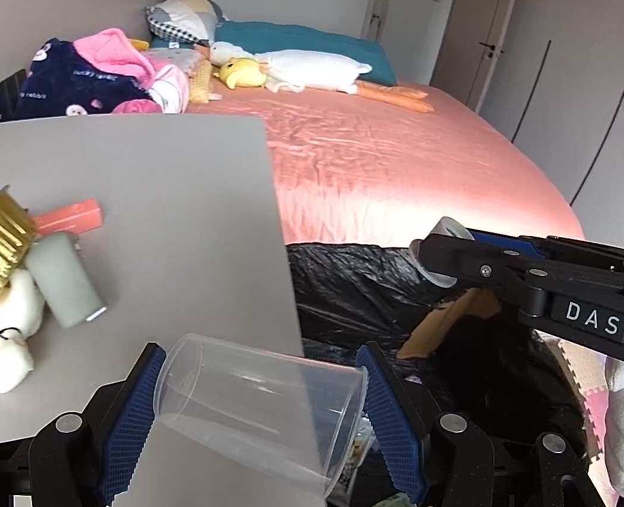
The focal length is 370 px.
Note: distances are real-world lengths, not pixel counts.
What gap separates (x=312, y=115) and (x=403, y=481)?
1.381m

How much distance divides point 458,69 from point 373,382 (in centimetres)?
336.0

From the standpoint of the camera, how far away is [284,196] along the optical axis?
929 mm

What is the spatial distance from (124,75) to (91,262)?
479 millimetres

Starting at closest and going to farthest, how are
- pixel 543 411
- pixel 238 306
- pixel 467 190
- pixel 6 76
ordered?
1. pixel 238 306
2. pixel 543 411
3. pixel 6 76
4. pixel 467 190

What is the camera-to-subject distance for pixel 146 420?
0.277ft

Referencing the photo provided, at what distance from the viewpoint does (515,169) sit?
1403mm

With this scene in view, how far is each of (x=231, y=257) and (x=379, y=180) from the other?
2.775ft

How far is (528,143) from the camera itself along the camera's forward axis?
2.221 m

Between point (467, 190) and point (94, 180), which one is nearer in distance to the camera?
point (94, 180)

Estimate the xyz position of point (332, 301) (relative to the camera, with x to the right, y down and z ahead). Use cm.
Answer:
(2.8, 6.3, 48.3)

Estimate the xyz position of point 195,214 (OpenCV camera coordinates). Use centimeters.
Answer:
(-10.0, -3.5, 30.5)

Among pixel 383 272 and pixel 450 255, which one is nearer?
pixel 450 255

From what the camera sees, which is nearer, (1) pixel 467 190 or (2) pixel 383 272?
(2) pixel 383 272

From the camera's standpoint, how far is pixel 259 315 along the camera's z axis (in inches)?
9.45

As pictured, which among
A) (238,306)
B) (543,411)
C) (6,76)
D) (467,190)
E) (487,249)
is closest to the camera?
(487,249)

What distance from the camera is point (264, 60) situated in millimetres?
1495

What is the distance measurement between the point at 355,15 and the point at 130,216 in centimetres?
311.9

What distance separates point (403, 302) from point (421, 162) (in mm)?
843

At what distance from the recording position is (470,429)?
0.071 metres

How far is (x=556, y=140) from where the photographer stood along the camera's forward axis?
76.70 inches

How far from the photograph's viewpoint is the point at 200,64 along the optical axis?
1.427 metres

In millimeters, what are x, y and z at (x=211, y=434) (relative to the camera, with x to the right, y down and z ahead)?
(-27, 51, 90)
